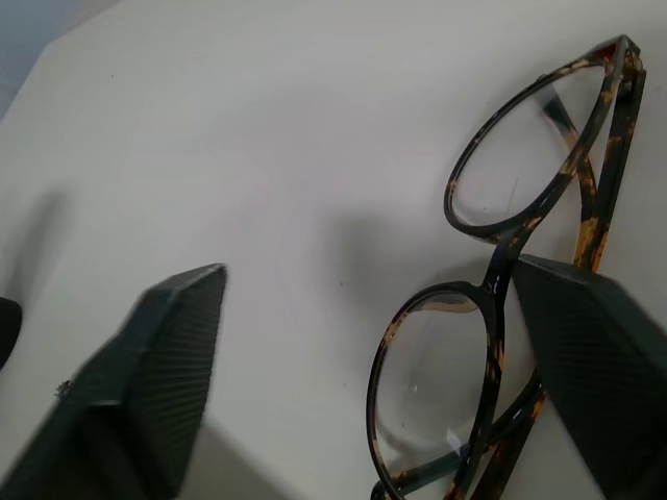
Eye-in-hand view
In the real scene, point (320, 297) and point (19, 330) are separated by 0.292 m, point to point.
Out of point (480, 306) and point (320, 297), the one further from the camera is point (320, 297).
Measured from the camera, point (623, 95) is 0.110 m away.
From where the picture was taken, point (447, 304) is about 0.122 m away.
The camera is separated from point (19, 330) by 0.319 m.
